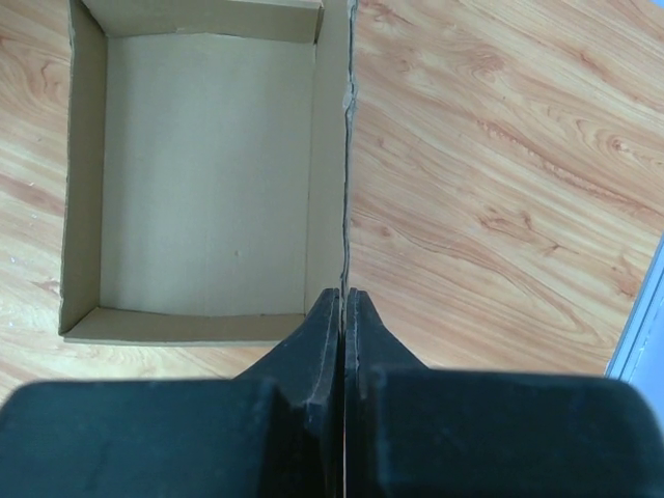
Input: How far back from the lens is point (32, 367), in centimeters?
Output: About 37.9 centimeters from the camera.
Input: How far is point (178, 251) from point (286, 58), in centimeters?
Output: Looks like 19.4 centimeters.
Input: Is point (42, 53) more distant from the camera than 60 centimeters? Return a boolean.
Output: false
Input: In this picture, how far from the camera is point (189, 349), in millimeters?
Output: Roughly 393 millimeters.
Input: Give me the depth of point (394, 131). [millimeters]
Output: 414 millimeters, roughly.
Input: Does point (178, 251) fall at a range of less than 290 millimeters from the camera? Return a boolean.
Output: false
